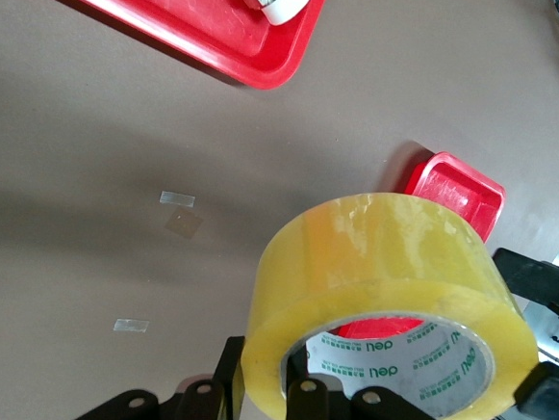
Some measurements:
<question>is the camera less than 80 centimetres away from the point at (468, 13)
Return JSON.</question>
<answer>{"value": true}</answer>
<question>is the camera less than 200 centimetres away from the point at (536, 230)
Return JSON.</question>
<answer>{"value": true}</answer>
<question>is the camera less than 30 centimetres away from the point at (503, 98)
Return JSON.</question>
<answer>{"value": false}</answer>
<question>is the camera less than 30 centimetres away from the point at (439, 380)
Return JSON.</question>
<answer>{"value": true}</answer>
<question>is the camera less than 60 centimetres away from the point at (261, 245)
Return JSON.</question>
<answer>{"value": true}</answer>
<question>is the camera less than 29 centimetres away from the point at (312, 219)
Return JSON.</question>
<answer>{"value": true}</answer>
